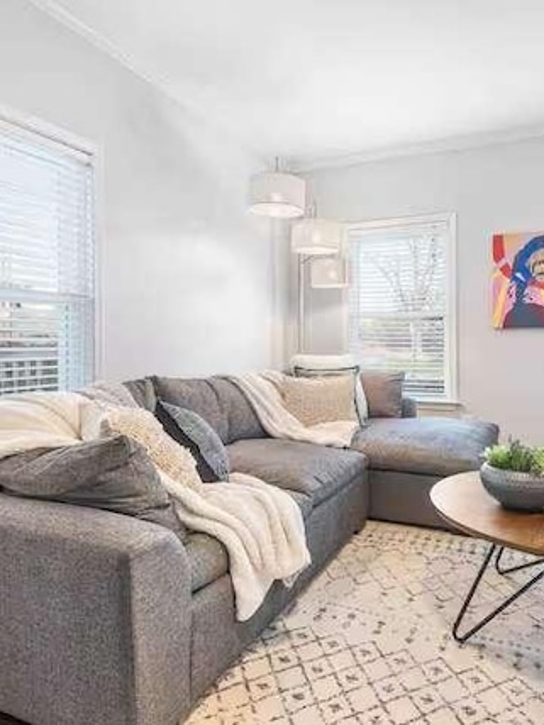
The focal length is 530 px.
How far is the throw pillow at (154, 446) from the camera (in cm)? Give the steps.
Endpoints: (109, 407), (203, 482)
Real size ≈ 40.1 cm
Size in pixels = √((203 − 109)² + (482 − 407)²) = 120 px
Distance from the camera = focal length × real size / size in pixels = 530 × 40.1 / 120 = 177.1 cm
